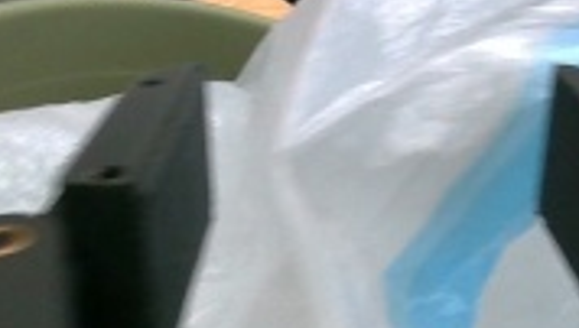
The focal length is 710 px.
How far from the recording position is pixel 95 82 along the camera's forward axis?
0.907 feet

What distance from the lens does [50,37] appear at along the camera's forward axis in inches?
10.04

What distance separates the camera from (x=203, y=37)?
0.28m

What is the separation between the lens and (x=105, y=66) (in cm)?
27.5

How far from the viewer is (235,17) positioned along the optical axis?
0.920 feet

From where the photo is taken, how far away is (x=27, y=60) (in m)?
0.25
